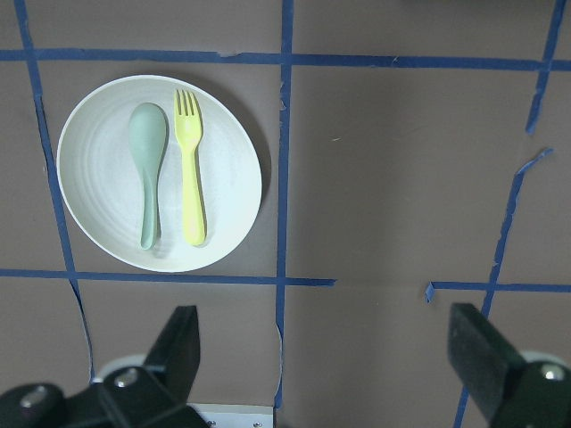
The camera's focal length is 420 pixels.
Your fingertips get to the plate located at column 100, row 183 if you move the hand 21.5cm to the left, 1.3cm up and 27.1cm forward.
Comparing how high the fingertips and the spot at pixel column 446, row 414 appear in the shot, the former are higher.
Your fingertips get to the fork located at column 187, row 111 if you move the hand 11.6cm to the left, 8.4cm up and 25.5cm forward.
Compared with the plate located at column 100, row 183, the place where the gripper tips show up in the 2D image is lower.
